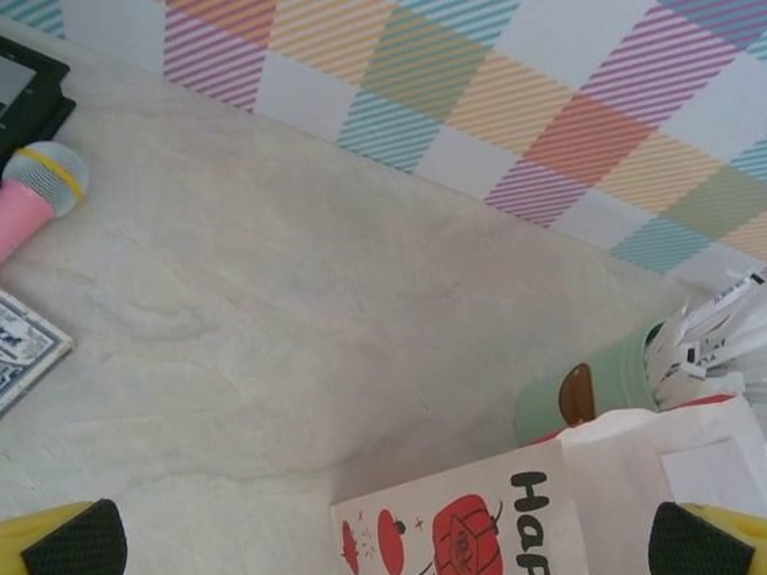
Seen from the camera, to align the gripper with the pink microphone at (8, 212), should I move the gripper left or right?
Answer: left
If a horizontal line swept up the image from its bottom edge, which would it touch first, the blue card deck at (2, 363) or the pink microphone at (8, 212)?
Answer: the blue card deck
Which side of the blue card deck at (2, 363) would you tap to send it toward the middle of the picture, left or right?
Answer: left
